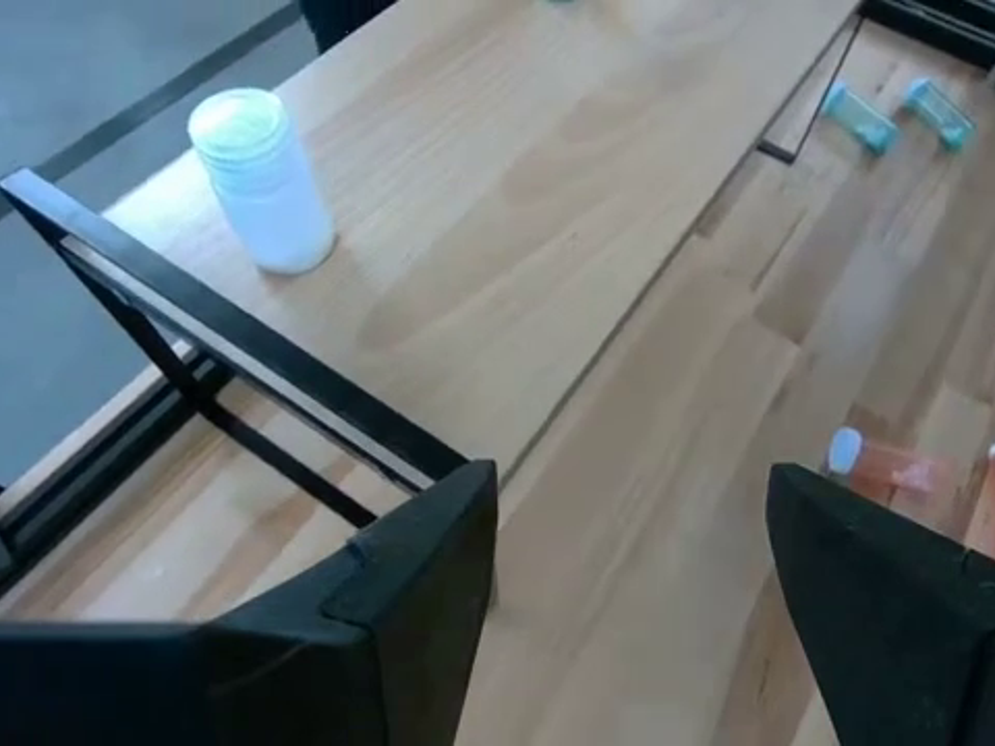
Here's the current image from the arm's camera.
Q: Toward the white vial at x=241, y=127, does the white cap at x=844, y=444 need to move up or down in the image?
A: up
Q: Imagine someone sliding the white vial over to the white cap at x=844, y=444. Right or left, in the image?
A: right
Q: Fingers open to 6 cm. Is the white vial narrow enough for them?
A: yes
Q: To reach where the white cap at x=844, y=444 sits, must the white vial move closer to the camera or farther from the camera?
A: farther
